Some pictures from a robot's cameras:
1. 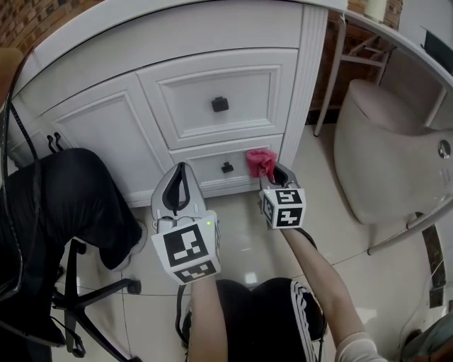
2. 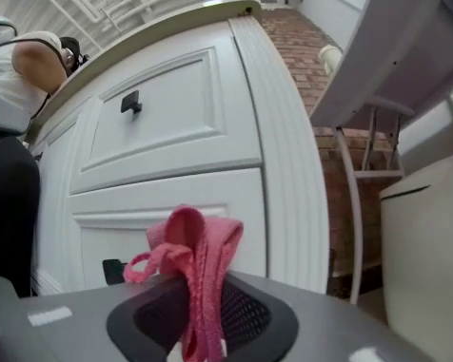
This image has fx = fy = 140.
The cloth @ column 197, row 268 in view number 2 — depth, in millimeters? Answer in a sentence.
I'd say 84mm.
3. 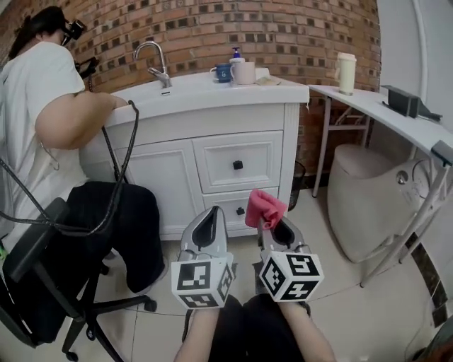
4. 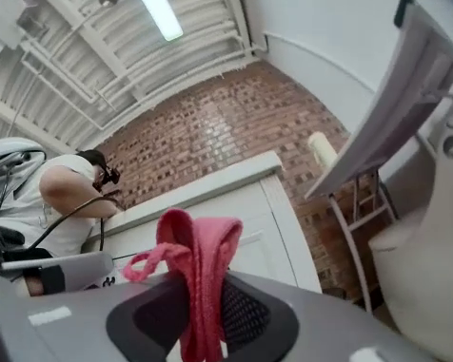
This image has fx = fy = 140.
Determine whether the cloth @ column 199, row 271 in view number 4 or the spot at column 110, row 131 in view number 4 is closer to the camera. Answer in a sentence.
The cloth @ column 199, row 271 in view number 4 is the nearer one.
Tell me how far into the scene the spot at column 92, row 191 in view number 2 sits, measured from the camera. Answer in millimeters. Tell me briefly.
Around 143mm.
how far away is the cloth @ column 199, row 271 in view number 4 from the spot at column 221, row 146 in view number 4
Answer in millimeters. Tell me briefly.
Estimated: 1076mm.
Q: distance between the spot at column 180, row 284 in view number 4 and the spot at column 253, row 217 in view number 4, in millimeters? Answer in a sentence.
The distance is about 300mm.
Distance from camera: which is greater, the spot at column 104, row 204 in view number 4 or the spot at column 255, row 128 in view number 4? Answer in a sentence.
I'd go with the spot at column 255, row 128 in view number 4.
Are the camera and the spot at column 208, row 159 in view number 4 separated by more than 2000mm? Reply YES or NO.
NO
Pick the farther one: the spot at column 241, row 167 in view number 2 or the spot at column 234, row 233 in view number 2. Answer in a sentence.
It would be the spot at column 241, row 167 in view number 2.
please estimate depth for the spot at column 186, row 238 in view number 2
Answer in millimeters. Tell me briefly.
About 92mm.
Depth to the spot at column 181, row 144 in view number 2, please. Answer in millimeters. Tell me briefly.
Roughly 139mm from the viewpoint.
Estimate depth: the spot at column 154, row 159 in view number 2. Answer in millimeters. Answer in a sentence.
I'd estimate 140mm.
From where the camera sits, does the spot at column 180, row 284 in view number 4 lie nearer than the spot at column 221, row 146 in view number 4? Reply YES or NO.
YES
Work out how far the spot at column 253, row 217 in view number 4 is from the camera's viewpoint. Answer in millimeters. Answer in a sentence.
It's 356mm away.
